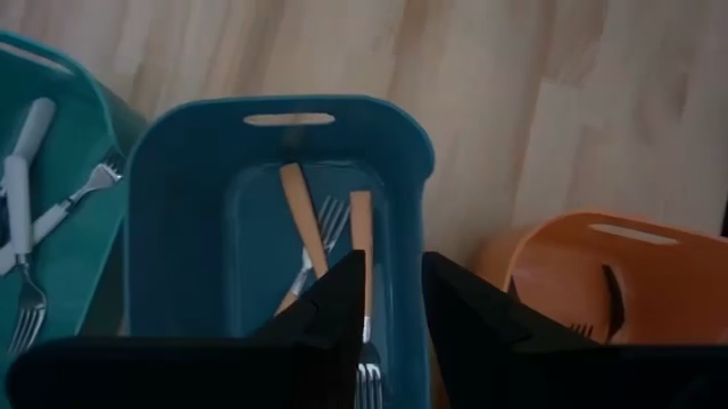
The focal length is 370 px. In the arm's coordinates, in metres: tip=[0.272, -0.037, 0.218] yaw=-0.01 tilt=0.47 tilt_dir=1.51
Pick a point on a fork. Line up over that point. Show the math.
Fork: at (332, 216)
Spot straight below the gripper: (372, 260)
Offset right in the image ≈ -0.036 m
Offset up in the image ≈ 0.039 m
Image right, in the arm's axes = (cos(yaw), sin(yaw)) = (cos(-0.01), sin(-0.01)) = (1.000, -0.010)
Image up, in the arm's axes = (-sin(yaw), cos(yaw)) = (0.010, 1.000)
Move = offset right × image right + offset up × image up = -0.036 × (1.000, -0.010) + 0.039 × (0.010, 1.000) = (-0.036, 0.039) m
Goal = tip + move = (0.272, -0.037) + (-0.036, 0.039) = (0.236, 0.002) m
Distance to move = √((-0.036)² + 0.039²) = 0.053 m
Already lined up (within 0.02 m)? 0.053 ≥ 0.02, so no
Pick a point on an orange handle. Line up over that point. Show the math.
Orange handle: at (362, 239)
Spot straight below the gripper: (372, 260)
Offset right in the image ≈ -0.009 m
Offset up in the image ≈ 0.019 m
Image right, in the arm's axes = (cos(yaw), sin(yaw)) = (cos(-0.01), sin(-0.01)) = (1.000, -0.010)
Image up, in the arm's axes = (-sin(yaw), cos(yaw)) = (0.010, 1.000)
Move = offset right × image right + offset up × image up = -0.009 × (1.000, -0.010) + 0.019 × (0.010, 1.000) = (-0.009, 0.019) m
Goal = tip + move = (0.272, -0.037) + (-0.009, 0.019) = (0.263, -0.018) m
Distance to move = √((-0.009)² + 0.019²) = 0.021 m
Already lined up (within 0.02 m)? 0.021 ≥ 0.02, so no
